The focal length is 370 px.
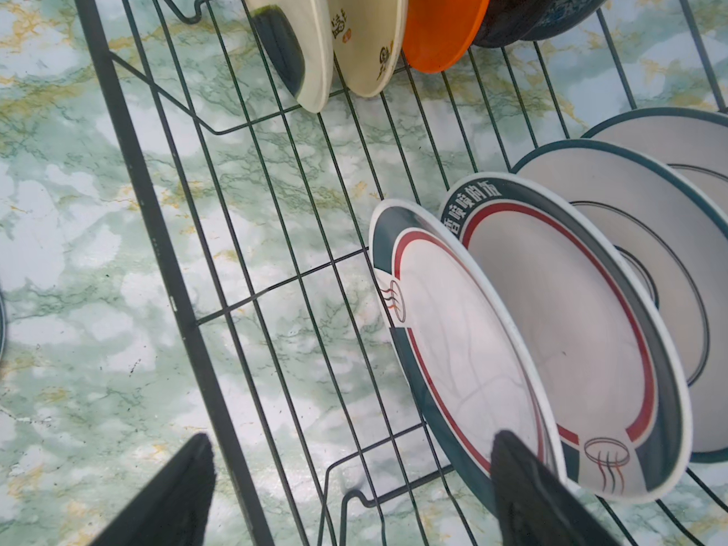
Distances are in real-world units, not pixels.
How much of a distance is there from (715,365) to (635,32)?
301 mm

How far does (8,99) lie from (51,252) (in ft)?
0.387

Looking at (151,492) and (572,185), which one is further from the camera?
(572,185)

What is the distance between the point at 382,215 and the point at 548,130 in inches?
7.78

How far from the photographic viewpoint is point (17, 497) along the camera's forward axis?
10.83 inches

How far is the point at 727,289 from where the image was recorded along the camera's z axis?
0.180 meters

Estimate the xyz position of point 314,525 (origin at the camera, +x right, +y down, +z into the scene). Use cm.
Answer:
(-4.1, 18.6, 30.9)

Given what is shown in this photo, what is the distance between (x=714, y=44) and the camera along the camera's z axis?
35.5cm

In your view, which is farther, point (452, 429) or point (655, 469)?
point (452, 429)

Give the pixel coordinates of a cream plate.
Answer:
[284, 4]

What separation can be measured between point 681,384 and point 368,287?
199 millimetres

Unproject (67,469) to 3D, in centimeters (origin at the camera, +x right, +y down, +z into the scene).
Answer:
(-22.6, 13.8, 28.0)

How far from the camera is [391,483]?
1.041ft

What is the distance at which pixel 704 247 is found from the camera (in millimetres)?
181

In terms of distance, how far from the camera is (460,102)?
31.7 cm

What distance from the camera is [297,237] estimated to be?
0.988 ft

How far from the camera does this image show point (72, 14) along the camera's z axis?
0.270 metres

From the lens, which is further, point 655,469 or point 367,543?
point 367,543
